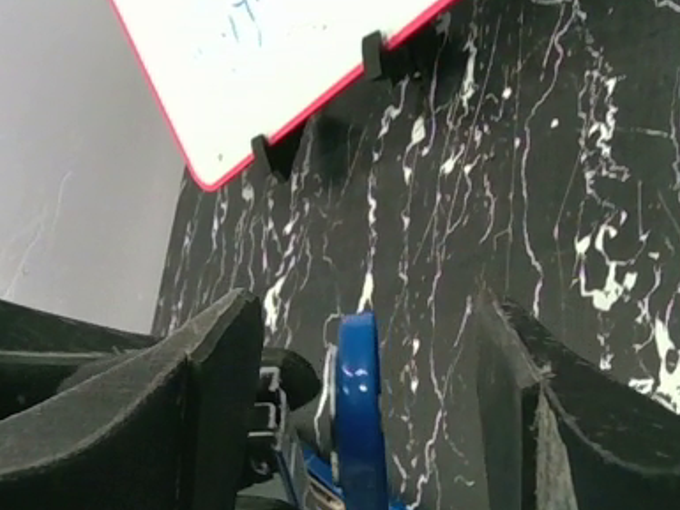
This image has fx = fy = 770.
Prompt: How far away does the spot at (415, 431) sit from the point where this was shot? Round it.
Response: about 42 cm

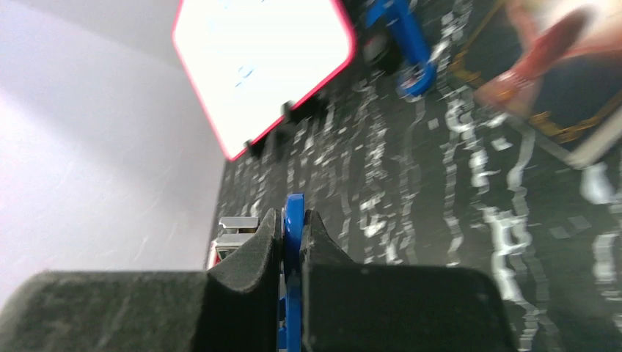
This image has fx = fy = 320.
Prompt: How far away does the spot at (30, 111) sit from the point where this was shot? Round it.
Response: about 66 cm

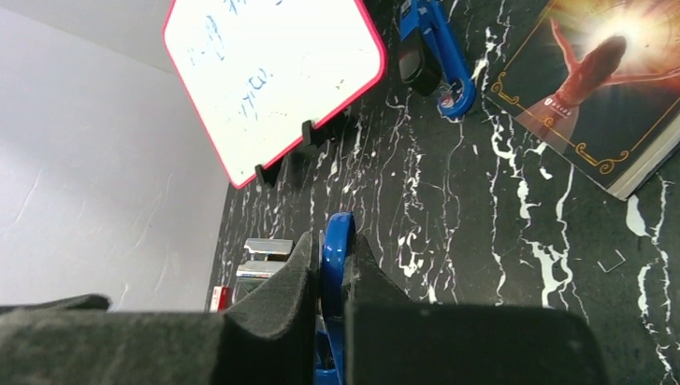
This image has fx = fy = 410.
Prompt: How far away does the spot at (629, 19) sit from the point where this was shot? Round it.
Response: about 24 cm

